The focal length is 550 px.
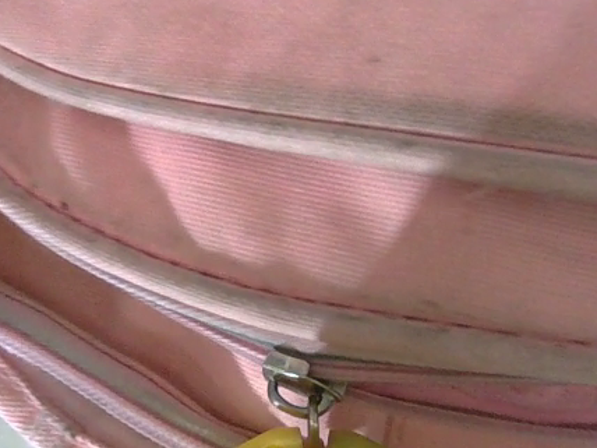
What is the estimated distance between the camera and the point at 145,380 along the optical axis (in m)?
0.11

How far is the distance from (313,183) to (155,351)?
0.162 ft

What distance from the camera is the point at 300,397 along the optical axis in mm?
97

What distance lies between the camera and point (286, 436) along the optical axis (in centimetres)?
8.6

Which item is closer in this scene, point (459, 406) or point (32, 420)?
point (459, 406)

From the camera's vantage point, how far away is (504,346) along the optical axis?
82 mm

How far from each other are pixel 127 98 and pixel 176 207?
20mm

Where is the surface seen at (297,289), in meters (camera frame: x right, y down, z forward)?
(0.000, 0.011, 0.092)

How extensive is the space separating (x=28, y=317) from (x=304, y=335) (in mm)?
62

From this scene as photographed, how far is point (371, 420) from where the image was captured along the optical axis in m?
0.09

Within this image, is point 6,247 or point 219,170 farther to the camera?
point 6,247

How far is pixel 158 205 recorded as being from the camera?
99mm

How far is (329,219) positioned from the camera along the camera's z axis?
0.09 meters

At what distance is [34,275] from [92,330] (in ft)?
0.06

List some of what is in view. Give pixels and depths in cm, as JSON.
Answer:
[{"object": "slider", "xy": [288, 376], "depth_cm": 9.3}]

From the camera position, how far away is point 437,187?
0.277 feet

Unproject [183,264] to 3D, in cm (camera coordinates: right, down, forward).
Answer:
(-2.1, 0.7, 9.8)
